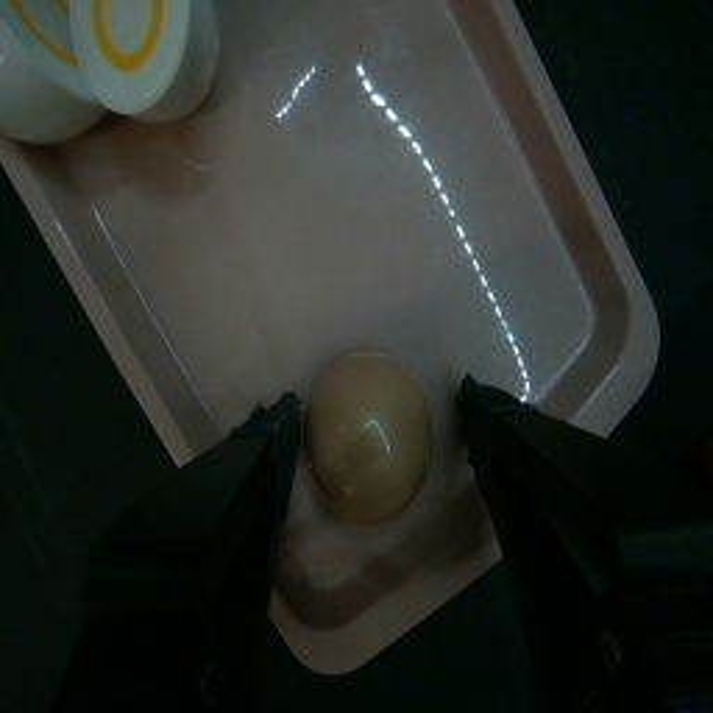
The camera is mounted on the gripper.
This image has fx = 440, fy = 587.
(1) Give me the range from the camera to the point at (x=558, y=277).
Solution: About 15.5 centimetres.
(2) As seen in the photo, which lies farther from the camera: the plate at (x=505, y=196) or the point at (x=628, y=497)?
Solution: The plate at (x=505, y=196) is more distant.
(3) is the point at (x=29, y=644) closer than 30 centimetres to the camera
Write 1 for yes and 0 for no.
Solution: 1
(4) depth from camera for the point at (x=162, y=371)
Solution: Its depth is about 14.7 centimetres.
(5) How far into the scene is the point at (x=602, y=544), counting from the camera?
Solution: It's 7.5 centimetres away.
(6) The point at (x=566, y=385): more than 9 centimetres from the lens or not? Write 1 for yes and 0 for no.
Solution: 1
